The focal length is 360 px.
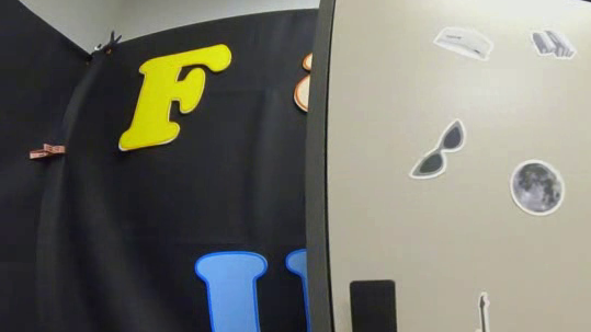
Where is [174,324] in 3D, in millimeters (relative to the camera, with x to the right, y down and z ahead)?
(-292, 369, 699)

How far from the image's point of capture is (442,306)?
210 mm

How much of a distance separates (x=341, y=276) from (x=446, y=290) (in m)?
0.075

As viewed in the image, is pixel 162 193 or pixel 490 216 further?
pixel 162 193

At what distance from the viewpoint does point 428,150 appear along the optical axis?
9.77 inches

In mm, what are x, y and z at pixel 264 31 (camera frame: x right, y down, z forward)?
(-112, -433, 948)

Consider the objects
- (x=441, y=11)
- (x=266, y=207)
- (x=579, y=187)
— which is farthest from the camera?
(x=266, y=207)

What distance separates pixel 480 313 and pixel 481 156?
13.2cm

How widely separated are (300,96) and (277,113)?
0.220 feet

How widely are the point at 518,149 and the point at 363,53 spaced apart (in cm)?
15.5

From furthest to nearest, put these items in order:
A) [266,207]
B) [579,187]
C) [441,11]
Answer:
1. [266,207]
2. [441,11]
3. [579,187]

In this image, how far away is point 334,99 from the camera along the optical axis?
0.281m

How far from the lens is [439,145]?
0.247 metres

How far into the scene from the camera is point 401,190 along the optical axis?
0.244m

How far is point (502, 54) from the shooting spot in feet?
0.856

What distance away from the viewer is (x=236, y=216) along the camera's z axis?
757mm

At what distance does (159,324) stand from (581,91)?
0.869 m

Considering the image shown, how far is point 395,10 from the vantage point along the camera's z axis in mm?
303

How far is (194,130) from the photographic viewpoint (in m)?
0.861

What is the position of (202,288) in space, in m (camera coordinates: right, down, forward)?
(-0.213, 0.280, 0.716)

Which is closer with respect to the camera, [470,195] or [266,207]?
[470,195]

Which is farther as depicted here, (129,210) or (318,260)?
(129,210)

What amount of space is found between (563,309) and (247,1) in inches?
50.72
